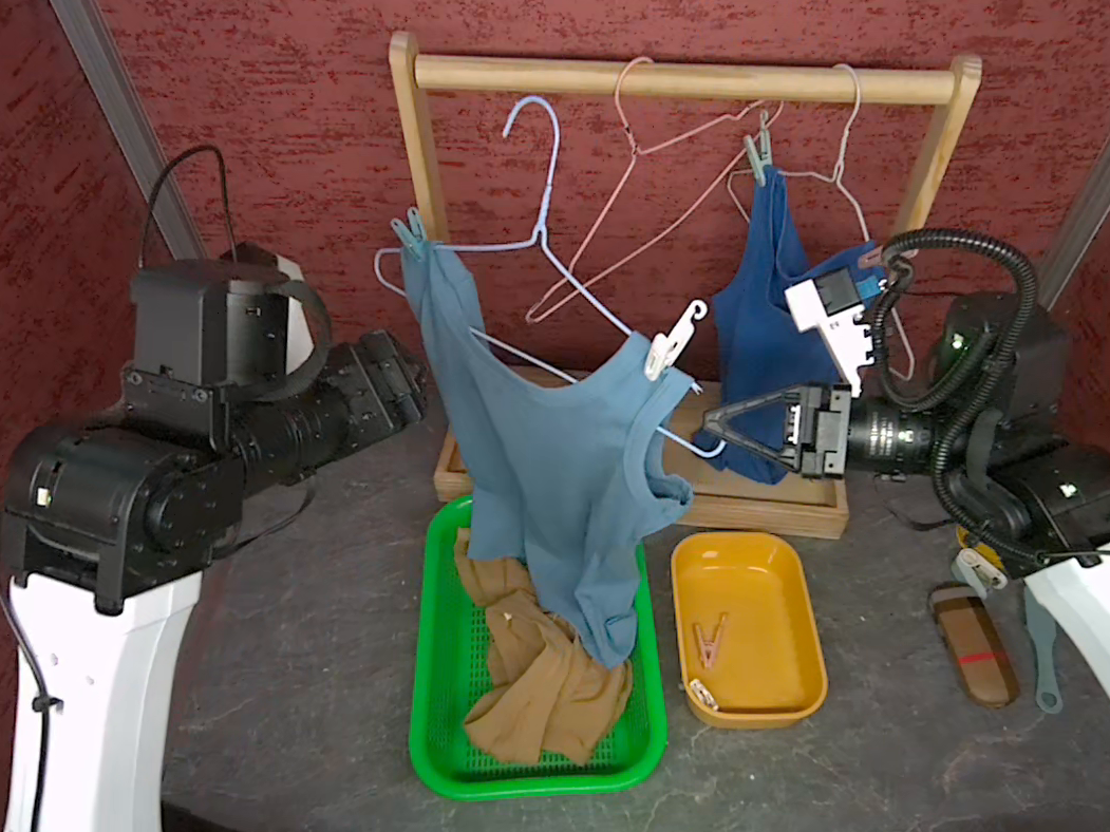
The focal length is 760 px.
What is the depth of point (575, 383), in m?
0.652
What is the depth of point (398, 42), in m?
0.707
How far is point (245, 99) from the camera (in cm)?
90.9
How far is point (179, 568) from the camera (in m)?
0.358
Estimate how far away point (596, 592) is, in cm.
88.5
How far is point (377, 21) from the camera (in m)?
0.835
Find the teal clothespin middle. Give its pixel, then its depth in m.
(762, 163), 0.866 m
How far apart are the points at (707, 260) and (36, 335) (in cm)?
80.0
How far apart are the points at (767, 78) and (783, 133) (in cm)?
23.5
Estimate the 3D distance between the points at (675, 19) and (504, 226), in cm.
33.3
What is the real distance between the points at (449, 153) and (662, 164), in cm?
26.6
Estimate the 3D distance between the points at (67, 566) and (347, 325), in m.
0.881
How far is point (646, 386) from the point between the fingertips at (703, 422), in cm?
5.6
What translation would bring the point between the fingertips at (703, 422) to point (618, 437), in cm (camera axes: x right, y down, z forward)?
-6.2, 0.9, 6.1
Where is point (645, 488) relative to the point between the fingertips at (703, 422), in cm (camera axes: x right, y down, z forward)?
-3.6, 5.3, 10.4
